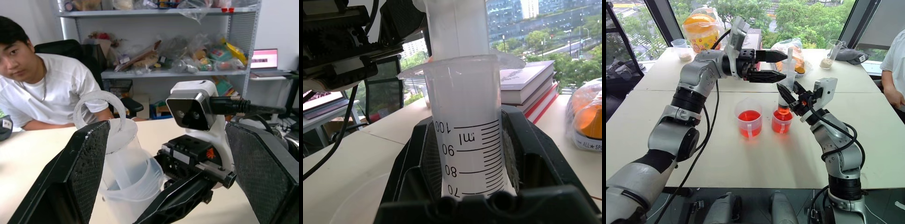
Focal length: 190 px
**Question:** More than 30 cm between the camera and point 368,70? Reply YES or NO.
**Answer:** NO

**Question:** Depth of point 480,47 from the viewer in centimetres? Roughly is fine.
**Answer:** 8 cm

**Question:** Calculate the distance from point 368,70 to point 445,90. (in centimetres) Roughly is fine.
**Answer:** 10 cm

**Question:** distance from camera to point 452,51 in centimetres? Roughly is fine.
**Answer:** 8 cm

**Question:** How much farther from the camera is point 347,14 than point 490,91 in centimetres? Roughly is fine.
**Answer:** 5 cm

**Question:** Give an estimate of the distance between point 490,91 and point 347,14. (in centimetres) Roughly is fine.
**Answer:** 12 cm

